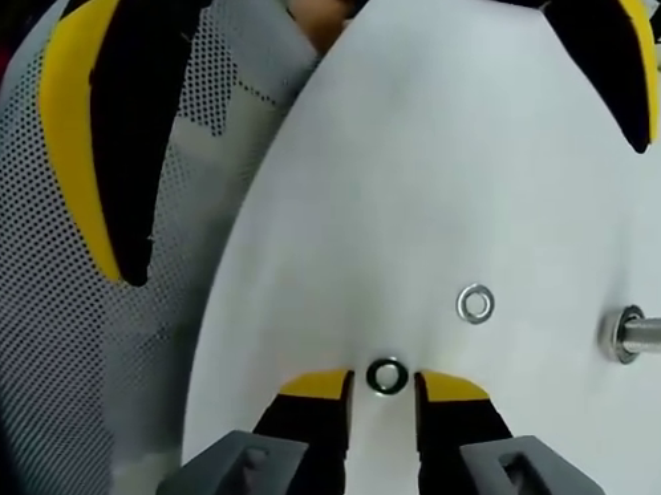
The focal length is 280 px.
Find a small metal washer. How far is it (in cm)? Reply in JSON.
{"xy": [475, 289], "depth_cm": 13.0}
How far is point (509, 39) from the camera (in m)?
0.17
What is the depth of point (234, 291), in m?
0.13
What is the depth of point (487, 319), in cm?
12.7
